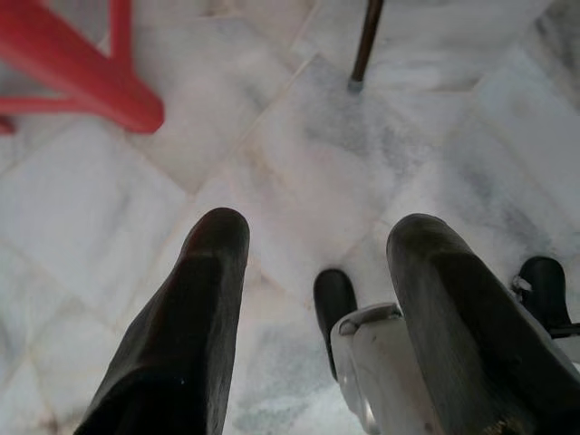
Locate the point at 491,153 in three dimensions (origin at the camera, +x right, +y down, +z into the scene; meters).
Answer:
(0.344, -0.110, 0.627)

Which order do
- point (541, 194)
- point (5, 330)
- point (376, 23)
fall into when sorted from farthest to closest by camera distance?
point (5, 330)
point (541, 194)
point (376, 23)

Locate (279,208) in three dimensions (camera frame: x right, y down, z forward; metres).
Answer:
(-0.022, -0.015, 0.651)

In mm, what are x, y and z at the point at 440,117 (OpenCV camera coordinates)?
(258, -173, 631)

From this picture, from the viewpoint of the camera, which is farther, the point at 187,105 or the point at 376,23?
the point at 187,105

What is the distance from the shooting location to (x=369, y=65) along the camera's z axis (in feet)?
2.10

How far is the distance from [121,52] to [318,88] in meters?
0.32

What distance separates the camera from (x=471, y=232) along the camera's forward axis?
24.72 inches

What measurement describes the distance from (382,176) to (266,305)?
30.6 centimetres

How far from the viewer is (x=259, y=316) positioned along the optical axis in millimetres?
652

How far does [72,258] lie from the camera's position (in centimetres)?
67.9

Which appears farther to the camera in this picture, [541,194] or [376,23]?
[541,194]

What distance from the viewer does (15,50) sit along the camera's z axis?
40.4cm

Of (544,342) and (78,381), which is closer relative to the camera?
(544,342)

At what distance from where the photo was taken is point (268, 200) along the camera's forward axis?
65.3 cm

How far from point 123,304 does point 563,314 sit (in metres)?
0.75

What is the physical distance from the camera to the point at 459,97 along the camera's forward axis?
0.63m

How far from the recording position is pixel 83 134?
2.231 ft

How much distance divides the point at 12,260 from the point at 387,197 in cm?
70.9

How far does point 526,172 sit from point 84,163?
2.591ft

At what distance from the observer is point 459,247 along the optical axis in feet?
0.26

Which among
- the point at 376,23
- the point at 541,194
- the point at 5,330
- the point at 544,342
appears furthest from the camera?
the point at 5,330
